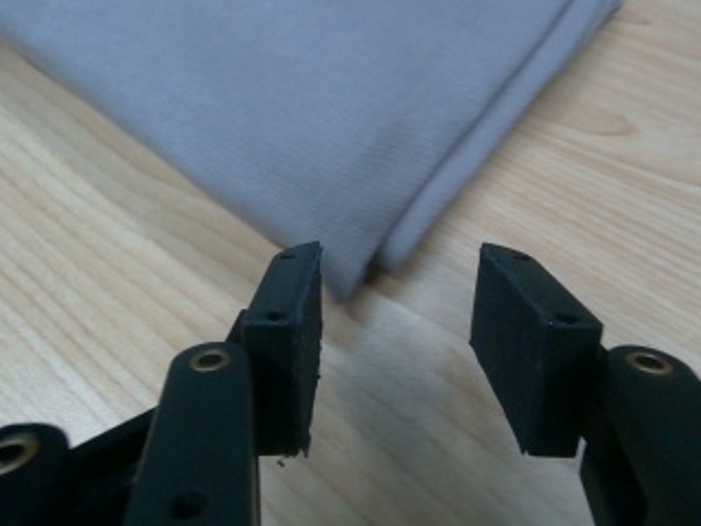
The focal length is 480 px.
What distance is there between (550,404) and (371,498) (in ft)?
0.169

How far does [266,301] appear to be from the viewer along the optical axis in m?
0.076

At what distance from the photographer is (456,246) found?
0.455ft

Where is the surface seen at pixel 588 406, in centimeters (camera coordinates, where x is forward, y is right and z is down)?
(7.0, 3.5, 2.1)

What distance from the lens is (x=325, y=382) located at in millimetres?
119

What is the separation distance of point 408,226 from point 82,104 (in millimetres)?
135

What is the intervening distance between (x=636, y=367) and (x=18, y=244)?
0.529ft

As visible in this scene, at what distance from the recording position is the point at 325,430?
0.370ft

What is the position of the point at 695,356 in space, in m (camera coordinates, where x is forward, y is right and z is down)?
(0.120, 0.088, 0.024)

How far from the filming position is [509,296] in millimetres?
82

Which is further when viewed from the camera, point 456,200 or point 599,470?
point 456,200

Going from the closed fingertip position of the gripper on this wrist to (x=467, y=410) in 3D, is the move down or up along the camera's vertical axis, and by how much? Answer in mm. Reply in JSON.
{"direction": "down", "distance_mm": 29}

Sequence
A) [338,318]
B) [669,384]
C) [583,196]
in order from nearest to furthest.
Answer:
[669,384], [338,318], [583,196]

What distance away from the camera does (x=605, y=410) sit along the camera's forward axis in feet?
0.214

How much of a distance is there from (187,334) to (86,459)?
0.068 m

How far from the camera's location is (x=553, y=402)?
0.237 ft

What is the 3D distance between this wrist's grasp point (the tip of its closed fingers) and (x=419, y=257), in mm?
28

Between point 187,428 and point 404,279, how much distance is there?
8.6 cm

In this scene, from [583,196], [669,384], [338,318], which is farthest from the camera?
[583,196]

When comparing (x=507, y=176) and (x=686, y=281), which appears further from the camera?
(x=507, y=176)

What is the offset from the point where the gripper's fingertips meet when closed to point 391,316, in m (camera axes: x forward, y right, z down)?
(0.016, 0.002, 0.008)

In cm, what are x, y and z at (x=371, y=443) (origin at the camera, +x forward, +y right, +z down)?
(11.1, 0.5, 4.2)

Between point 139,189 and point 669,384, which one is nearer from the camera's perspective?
point 669,384

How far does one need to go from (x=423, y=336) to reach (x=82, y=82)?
13.6 centimetres

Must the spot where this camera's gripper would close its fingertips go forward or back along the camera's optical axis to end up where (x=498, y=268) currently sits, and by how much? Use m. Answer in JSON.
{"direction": "back", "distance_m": 0.026}

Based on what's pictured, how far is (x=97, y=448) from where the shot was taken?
0.062m

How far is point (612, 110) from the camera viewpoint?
0.166 meters
